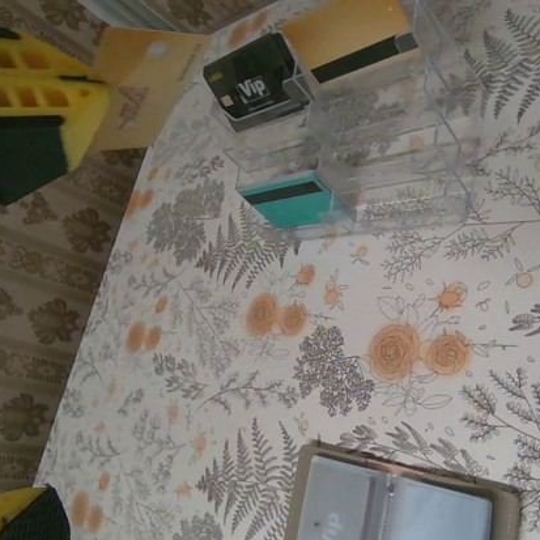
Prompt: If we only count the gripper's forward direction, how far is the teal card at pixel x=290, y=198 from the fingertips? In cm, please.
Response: About 34.4cm.

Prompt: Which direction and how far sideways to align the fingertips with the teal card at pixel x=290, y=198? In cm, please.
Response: Left 1.6cm.

